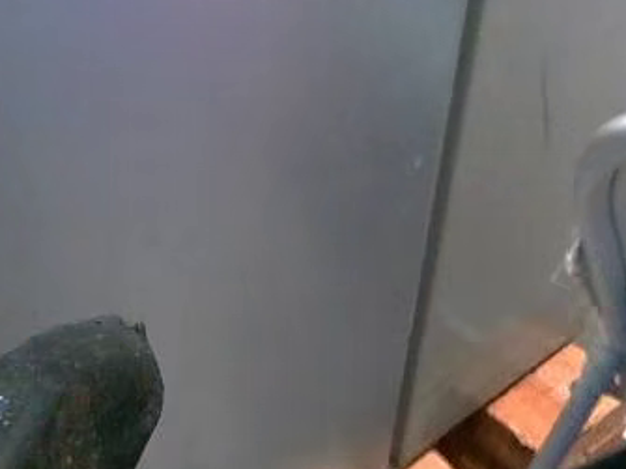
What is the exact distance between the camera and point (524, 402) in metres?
0.921

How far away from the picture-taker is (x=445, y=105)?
59.2cm

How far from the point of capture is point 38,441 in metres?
0.067

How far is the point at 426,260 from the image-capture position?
679mm

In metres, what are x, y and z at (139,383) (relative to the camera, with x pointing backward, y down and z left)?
(-0.087, 0.018, 0.021)

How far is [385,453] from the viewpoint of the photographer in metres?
0.810

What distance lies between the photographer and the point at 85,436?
0.075 m

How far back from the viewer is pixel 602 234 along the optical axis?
42.3cm

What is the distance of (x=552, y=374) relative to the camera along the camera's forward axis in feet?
3.157

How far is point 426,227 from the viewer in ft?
2.146

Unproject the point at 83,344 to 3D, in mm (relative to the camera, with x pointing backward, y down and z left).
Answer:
(-81, 12, 25)

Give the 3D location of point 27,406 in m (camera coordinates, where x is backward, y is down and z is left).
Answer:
(-0.069, 0.016, 0.027)
